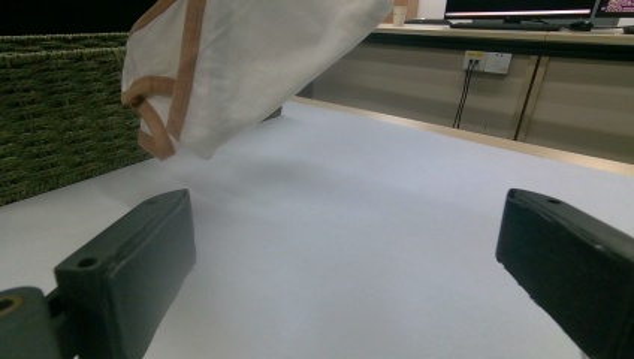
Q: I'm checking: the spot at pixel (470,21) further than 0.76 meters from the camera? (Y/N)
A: Y.
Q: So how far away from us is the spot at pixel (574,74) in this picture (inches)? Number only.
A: 46.1
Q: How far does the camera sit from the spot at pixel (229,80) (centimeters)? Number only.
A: 22.1
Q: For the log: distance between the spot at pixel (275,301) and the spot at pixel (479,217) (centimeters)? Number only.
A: 17.7
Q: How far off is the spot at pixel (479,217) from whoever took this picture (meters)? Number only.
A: 0.264
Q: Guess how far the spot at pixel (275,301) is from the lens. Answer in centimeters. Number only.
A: 19.5
